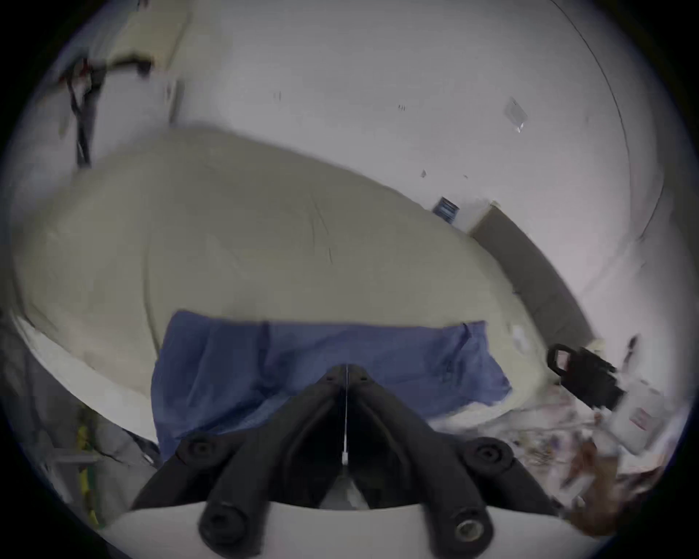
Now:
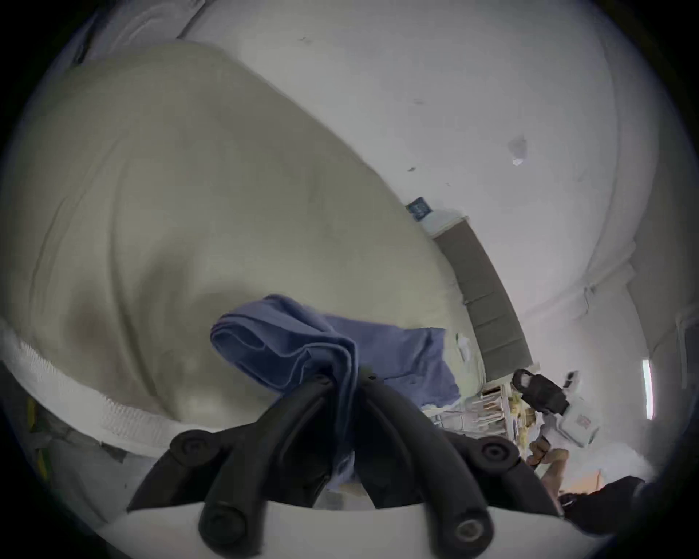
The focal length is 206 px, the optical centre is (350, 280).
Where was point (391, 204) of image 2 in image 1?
[413, 212]
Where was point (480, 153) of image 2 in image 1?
[484, 135]
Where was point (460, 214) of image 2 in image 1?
[488, 202]
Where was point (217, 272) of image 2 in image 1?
[236, 300]
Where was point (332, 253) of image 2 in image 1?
[346, 269]
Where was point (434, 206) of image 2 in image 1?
[458, 202]
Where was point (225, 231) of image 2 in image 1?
[241, 268]
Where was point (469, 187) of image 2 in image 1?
[486, 172]
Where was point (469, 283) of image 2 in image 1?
[515, 270]
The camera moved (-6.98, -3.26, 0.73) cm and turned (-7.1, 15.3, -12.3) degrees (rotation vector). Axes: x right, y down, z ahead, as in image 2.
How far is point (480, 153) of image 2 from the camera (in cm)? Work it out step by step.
Match in image 1: (484, 135)
Lens distortion: too large to triangulate
Depth by eye ≈ 101.4 cm
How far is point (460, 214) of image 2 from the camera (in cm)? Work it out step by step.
Match in image 1: (488, 202)
Lens distortion: too large to triangulate
Depth by eye ≈ 144.0 cm
